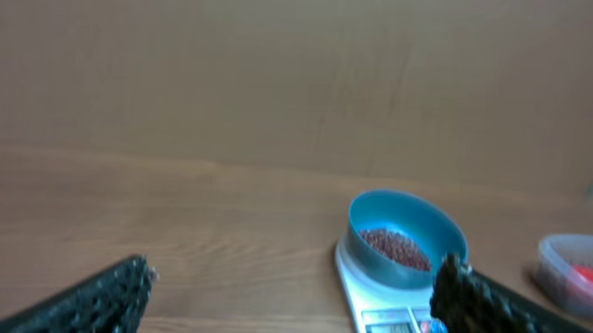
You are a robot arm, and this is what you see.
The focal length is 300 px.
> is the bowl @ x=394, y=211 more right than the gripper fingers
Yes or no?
Yes.
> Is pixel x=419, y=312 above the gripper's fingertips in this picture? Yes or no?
No.
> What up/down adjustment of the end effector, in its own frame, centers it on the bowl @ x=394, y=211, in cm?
down by 21.1
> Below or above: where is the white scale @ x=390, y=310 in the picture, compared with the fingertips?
Below.
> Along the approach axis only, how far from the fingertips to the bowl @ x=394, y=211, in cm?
34.4
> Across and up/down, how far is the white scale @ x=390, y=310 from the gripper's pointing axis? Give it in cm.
right by 12.4 and down by 27.4
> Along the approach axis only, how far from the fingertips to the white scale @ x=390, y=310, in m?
0.204
